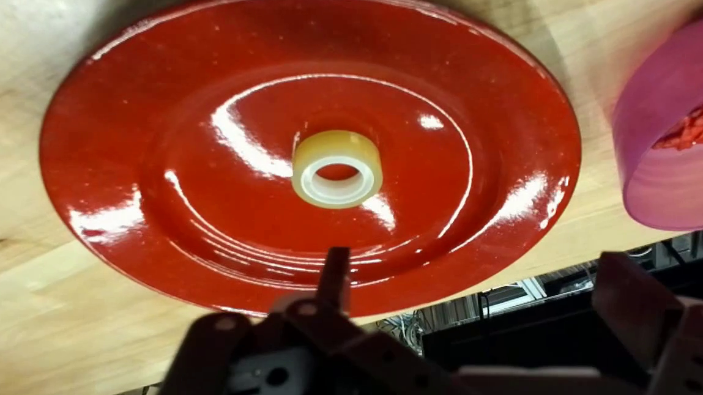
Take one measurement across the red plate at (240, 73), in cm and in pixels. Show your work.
Actual size ≈ 23.9 cm
Edge pixels: (40, 152), (579, 158)
Size in the image = √((579 − 40)² + (158 − 152)²) = 539 px
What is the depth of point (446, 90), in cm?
19.4
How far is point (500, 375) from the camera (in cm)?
9.5
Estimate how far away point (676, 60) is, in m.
0.18
